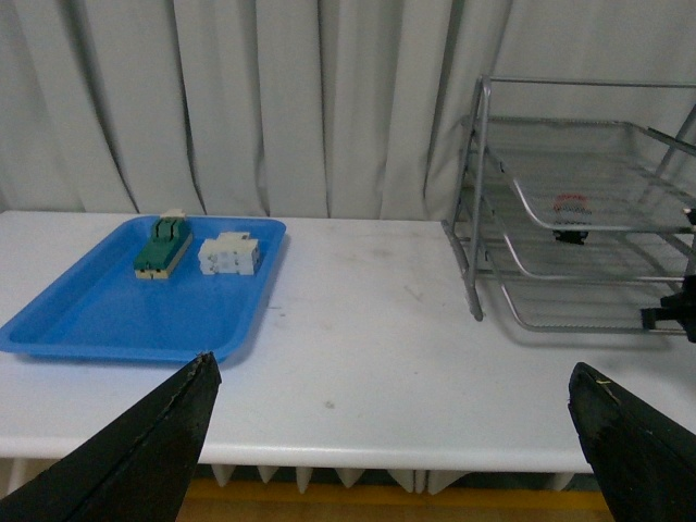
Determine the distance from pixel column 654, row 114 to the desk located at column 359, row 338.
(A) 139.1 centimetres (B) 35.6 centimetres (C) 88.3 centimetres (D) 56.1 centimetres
(D)
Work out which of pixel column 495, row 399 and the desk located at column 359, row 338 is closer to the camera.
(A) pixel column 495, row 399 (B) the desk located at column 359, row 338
(A)
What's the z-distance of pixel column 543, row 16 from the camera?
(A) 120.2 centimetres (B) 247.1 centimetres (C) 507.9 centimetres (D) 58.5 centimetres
(D)
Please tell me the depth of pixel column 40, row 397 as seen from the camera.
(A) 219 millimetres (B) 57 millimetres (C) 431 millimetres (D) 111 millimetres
(C)
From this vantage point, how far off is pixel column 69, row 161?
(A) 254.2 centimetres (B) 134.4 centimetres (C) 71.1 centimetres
(C)
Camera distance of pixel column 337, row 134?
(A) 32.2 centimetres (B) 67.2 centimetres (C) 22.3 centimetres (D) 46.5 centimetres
(B)
